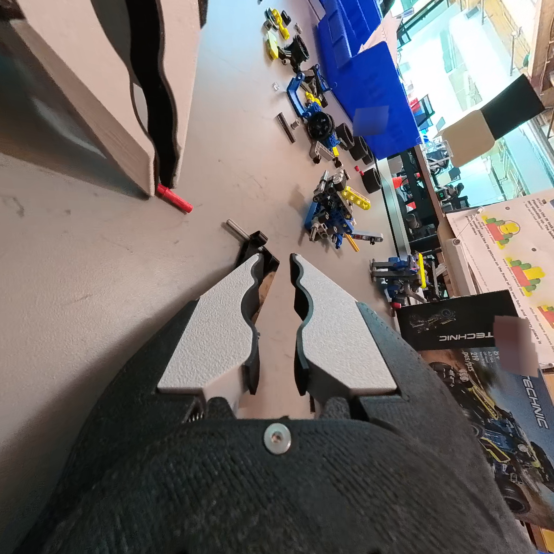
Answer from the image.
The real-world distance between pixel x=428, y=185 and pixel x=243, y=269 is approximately 1.974 meters.
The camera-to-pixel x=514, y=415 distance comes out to 0.277 meters.
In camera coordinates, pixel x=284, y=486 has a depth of 0.043 meters.
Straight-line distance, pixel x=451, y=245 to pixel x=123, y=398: 0.511 meters.
